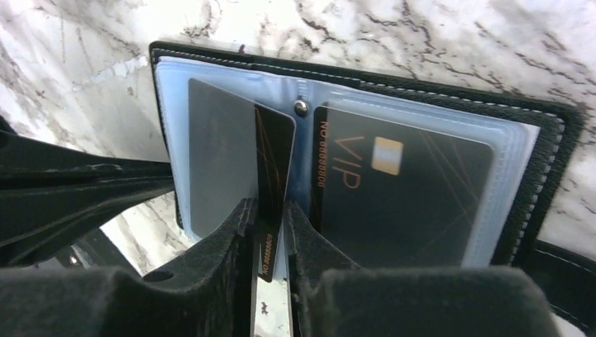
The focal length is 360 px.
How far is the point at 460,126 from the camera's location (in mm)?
101

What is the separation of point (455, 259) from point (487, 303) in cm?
9.2

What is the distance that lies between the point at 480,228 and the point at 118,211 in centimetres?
16.1

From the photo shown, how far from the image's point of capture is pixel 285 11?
0.122m

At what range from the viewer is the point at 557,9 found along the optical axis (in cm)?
8.5

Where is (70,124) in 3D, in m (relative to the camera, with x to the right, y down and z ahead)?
(-0.159, -0.031, 0.242)

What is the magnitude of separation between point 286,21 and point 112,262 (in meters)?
0.263

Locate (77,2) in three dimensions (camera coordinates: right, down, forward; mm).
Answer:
(-119, -89, 184)

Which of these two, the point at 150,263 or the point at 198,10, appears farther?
the point at 150,263

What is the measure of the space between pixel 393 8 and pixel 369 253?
82mm

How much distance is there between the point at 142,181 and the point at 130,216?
96 mm

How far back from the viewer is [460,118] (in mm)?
100

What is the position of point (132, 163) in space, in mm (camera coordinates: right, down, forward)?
(-76, -3, 162)

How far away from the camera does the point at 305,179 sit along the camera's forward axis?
134 millimetres

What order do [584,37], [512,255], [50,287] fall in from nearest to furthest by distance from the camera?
[50,287]
[584,37]
[512,255]

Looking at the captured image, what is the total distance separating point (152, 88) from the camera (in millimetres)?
177

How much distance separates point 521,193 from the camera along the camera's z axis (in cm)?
9.9

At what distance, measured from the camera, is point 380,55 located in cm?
11.0

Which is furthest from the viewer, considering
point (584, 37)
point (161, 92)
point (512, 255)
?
point (161, 92)

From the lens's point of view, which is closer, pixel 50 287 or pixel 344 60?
pixel 50 287

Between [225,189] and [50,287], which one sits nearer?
[50,287]

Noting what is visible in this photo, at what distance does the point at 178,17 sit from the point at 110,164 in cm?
7.0

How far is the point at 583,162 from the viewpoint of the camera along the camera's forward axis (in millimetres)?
94
